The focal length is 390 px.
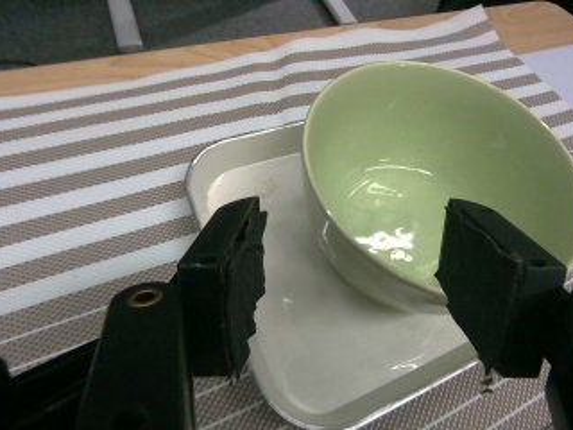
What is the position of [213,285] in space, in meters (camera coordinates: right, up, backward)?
(-0.013, -0.013, -0.072)

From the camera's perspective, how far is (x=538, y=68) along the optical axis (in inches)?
12.27

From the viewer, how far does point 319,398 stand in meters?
0.163

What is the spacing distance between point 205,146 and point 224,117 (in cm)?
2.7

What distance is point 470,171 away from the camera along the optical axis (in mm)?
200

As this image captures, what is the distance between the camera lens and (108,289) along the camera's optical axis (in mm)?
183

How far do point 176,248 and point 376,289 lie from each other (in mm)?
101

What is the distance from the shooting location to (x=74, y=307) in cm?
17.7

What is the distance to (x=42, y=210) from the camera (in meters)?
0.202

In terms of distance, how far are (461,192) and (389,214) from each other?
0.041 m

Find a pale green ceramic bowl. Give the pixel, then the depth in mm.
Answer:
(444, 176), 209 mm

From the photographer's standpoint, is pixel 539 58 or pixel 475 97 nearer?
pixel 475 97

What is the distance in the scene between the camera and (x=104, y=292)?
0.182 metres

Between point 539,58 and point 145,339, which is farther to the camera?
point 539,58

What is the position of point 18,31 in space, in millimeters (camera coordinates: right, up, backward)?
(-785, 541, -1205)

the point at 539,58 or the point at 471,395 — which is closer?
the point at 471,395

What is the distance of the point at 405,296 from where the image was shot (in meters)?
0.144

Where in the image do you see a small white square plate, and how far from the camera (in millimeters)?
(233, 180), 219 millimeters

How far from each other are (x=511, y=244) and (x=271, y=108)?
0.202 m
